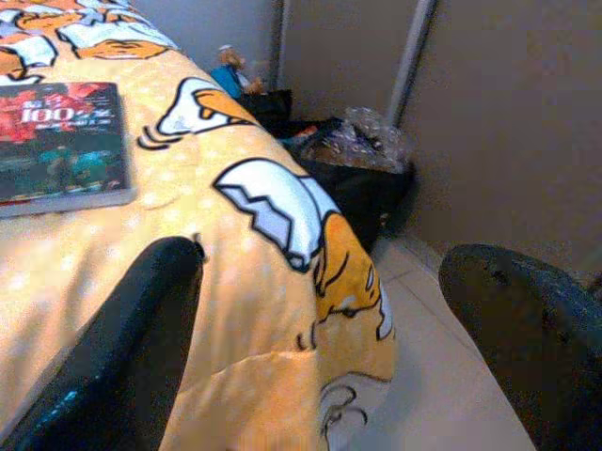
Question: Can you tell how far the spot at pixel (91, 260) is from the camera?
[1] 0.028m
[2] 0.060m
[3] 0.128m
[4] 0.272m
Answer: 4

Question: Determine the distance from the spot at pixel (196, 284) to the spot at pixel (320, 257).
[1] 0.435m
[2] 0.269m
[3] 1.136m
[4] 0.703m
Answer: 2

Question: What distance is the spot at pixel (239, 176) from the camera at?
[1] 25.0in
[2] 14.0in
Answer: 2

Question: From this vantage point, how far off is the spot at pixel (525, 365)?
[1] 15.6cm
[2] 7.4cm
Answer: 2

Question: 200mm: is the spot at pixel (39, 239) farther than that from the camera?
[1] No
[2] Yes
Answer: 2

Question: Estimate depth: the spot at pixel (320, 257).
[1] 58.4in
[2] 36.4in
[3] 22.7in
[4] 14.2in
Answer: 4

